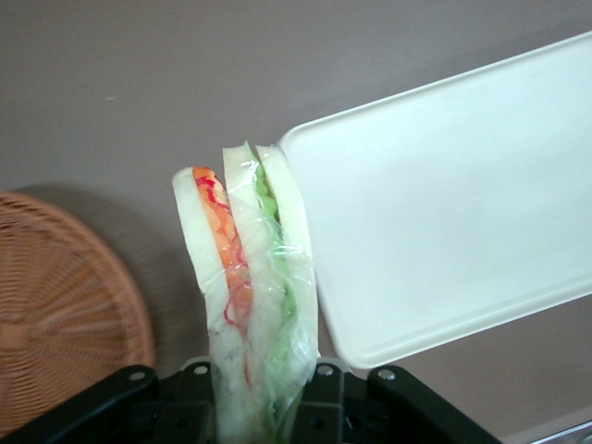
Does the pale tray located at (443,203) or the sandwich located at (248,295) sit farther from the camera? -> the pale tray
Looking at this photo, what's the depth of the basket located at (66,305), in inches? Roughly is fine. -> roughly 14 in
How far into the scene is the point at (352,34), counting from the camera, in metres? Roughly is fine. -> roughly 0.36 m
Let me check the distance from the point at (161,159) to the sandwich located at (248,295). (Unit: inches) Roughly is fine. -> roughly 11 in
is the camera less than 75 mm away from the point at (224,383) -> no
